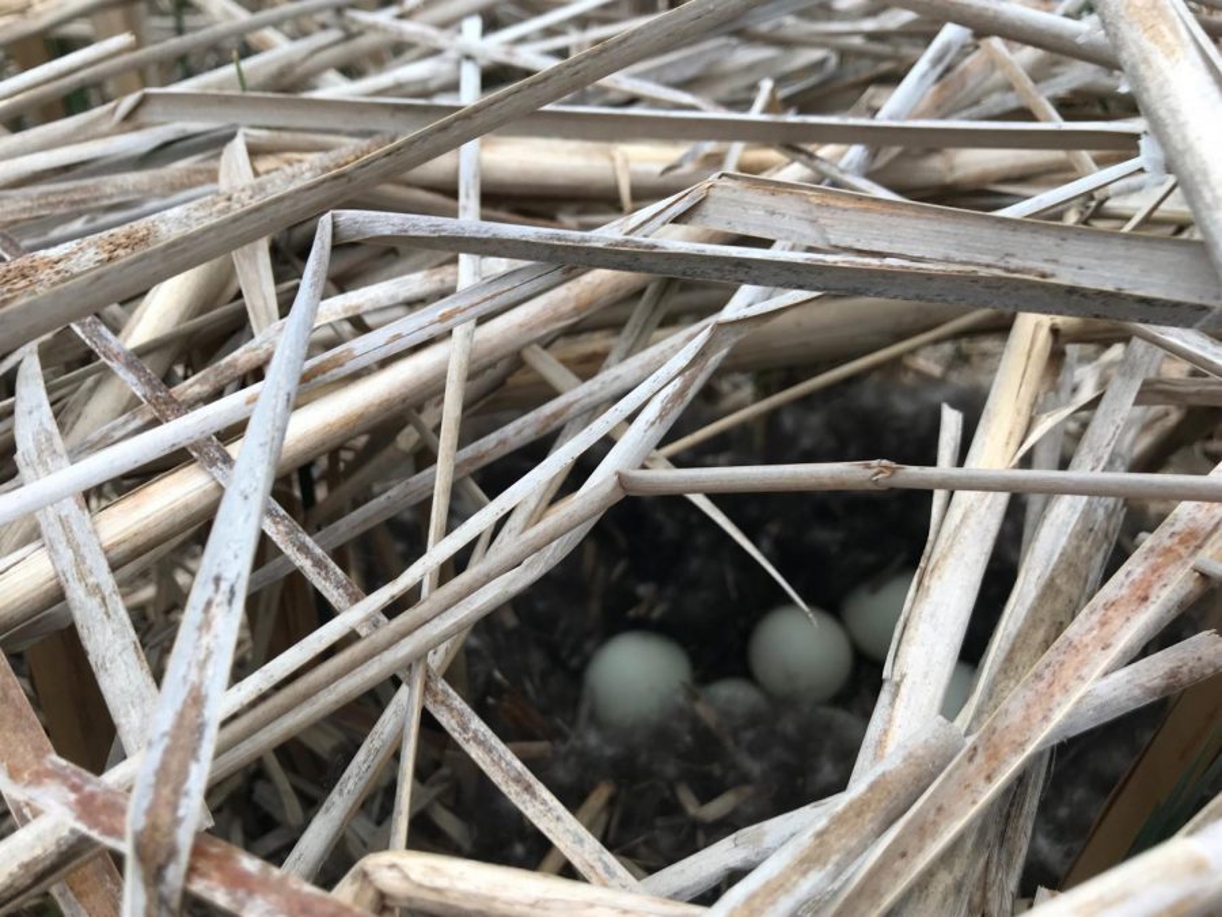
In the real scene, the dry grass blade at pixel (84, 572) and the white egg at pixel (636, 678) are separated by 12.2 inches, point to point.
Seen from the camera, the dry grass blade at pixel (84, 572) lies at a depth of 22.8 inches.
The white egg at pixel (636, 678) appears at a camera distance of 32.7 inches.
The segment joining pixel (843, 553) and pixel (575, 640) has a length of 5.1 inches.
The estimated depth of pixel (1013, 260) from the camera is 21.5 inches.
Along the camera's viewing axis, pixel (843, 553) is 34.8 inches out.
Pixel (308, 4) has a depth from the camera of 32.7 inches.
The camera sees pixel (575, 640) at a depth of 34.7 inches.
